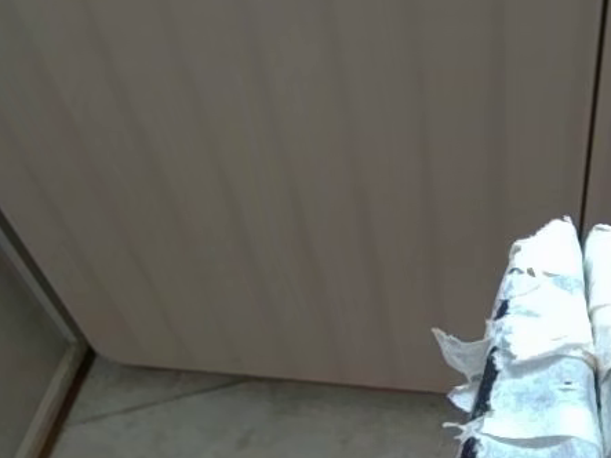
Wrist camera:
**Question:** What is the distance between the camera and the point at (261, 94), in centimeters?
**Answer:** about 55.7 cm

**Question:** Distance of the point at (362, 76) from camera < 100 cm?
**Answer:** yes

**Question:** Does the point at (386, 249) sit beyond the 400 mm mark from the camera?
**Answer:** yes

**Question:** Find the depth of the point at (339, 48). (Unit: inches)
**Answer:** about 20.3 in

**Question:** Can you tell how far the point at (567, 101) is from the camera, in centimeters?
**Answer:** about 49.9 cm

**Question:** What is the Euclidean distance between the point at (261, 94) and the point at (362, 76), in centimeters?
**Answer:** about 6.5 cm

